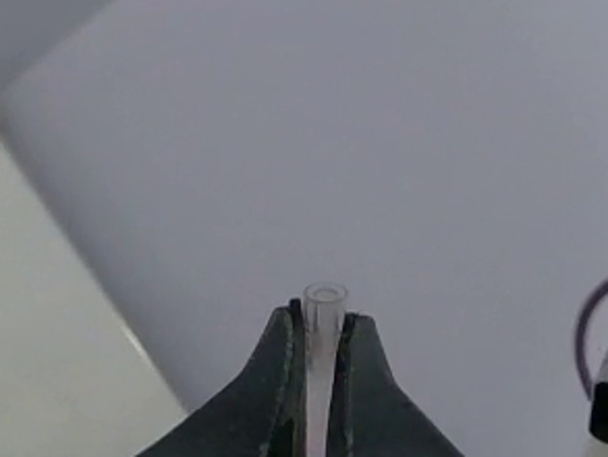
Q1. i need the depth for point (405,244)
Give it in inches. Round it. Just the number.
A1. 33

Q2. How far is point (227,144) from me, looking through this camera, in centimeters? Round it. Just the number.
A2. 85

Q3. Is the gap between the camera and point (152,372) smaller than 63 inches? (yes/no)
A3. yes

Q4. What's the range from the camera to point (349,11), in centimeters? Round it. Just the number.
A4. 81

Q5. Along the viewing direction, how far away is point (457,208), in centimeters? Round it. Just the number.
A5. 81

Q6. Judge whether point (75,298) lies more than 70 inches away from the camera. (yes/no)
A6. no

